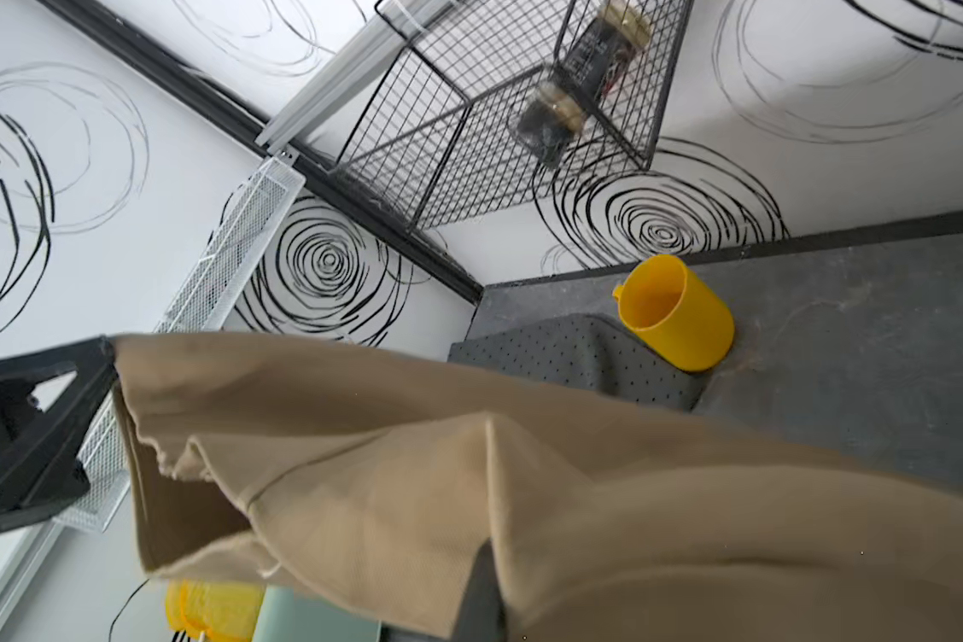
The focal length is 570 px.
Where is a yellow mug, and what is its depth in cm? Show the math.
Location: (673, 313)
Edges: (647, 344), (706, 285)
Span in pixels = sqrt((706 - 647)^2 + (344 - 285)^2) = 83 px
True span ≈ 7.9 cm
Depth = focal length * true span / span in pixels = 570 * 7.9 / 83 = 54.3 cm
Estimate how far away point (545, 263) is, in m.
0.923
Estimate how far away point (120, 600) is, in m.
0.692
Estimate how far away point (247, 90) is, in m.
0.775
